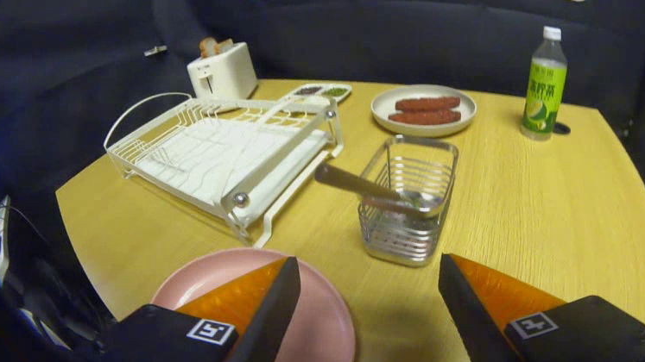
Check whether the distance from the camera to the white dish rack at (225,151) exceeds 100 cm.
no

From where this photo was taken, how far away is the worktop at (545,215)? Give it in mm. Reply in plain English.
The distance between the lens and the worktop at (545,215) is 250 mm.

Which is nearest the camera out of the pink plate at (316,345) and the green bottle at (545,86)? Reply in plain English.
Of the pink plate at (316,345) and the green bottle at (545,86), the camera is closer to the pink plate.

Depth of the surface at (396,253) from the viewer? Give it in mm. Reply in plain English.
The estimated depth of the surface at (396,253) from the camera is 254 mm.

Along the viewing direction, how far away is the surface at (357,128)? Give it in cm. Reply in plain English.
From the viewpoint of this photo, the surface at (357,128) is 48.8 cm away.

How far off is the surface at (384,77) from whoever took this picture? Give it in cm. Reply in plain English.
Seen from the camera, the surface at (384,77) lies at a depth of 68.7 cm.

